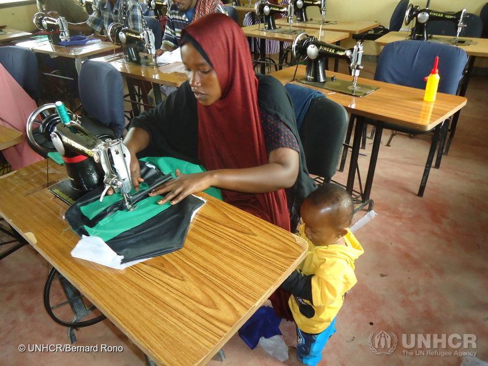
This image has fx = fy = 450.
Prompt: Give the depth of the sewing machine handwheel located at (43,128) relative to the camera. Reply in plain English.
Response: About 1.28m.

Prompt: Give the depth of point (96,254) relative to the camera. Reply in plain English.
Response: About 1.06m.

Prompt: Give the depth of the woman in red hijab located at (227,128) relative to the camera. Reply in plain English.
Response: About 1.43m.

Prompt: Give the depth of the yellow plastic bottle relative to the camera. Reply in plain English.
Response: About 1.88m.

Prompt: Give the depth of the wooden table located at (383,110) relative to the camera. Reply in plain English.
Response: About 1.86m.

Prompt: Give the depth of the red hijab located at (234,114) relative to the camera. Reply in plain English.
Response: About 1.39m.

